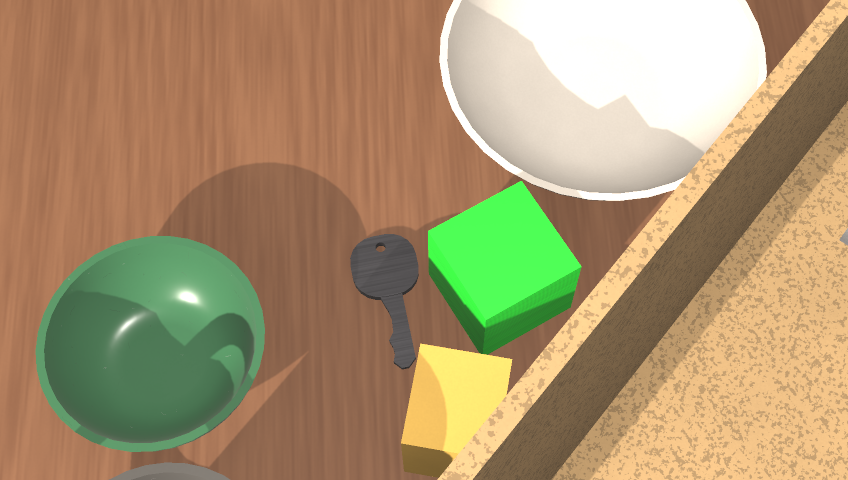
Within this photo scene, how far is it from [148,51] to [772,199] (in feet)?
0.86

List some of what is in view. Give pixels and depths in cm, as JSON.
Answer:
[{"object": "block", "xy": [449, 405], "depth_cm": 41.4}, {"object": "bowl", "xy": [150, 344], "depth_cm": 46.1}]

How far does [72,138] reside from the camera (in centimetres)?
50.2

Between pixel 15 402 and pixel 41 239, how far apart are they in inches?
2.61

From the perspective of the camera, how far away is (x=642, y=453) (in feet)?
1.45

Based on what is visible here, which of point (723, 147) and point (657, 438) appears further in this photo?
point (657, 438)

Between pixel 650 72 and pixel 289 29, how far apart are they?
0.15 m

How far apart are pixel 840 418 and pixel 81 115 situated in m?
0.32

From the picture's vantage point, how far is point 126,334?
46.3 centimetres

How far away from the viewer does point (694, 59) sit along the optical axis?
19.87 inches

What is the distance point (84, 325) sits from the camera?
1.490 feet

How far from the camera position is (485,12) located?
505mm

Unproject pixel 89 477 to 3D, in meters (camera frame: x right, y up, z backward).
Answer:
(-0.121, -0.086, -0.444)

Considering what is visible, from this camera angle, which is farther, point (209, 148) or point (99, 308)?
point (209, 148)

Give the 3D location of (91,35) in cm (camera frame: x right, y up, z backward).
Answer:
(-14.1, 8.7, -52.3)

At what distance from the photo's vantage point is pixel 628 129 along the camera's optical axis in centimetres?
49.6

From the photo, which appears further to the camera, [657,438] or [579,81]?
[579,81]

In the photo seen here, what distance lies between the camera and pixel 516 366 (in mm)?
460
